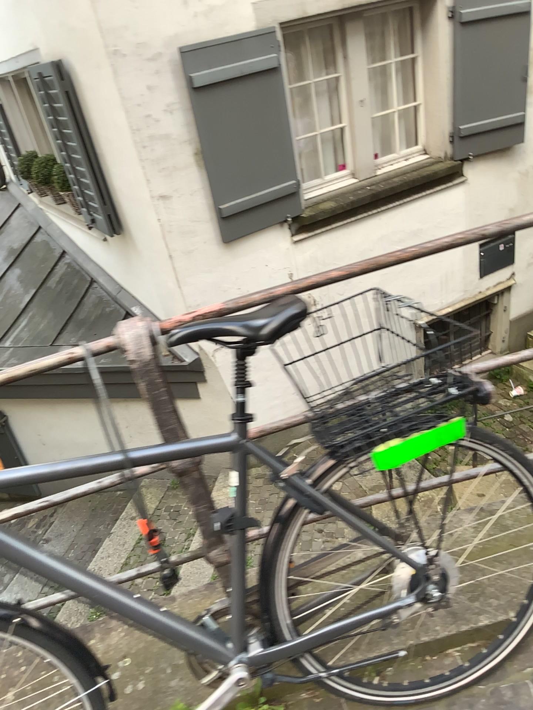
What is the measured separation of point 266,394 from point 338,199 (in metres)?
1.58

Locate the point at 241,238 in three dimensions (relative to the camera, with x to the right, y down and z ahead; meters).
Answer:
(-0.18, -0.79, 4.09)

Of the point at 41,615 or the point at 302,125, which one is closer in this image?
the point at 41,615

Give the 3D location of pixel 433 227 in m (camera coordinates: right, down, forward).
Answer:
(1.29, -0.98, 4.61)

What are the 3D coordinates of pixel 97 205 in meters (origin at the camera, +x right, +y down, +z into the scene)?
(-1.32, -1.15, 4.60)

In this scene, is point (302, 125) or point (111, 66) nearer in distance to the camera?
point (111, 66)

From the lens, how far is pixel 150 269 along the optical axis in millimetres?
4387

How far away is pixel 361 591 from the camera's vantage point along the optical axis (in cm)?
163

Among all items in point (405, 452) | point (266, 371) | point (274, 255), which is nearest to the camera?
point (405, 452)

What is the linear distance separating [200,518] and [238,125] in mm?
3019

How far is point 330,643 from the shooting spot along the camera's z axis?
1.58 meters

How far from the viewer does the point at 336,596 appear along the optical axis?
4.92ft

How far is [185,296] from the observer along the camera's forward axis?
14.0 ft

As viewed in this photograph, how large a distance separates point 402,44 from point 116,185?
2.39 m

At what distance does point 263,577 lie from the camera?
134 centimetres

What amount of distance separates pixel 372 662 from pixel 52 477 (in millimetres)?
925

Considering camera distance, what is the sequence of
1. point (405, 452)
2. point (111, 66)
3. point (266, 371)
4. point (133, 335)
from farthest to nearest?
point (266, 371), point (111, 66), point (133, 335), point (405, 452)

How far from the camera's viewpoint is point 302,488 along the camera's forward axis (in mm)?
1203

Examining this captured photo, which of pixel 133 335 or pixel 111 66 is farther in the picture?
pixel 111 66

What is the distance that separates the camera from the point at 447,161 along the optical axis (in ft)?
15.2

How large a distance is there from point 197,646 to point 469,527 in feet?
2.99

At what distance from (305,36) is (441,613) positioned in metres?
3.91

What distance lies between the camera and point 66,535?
4.79 m
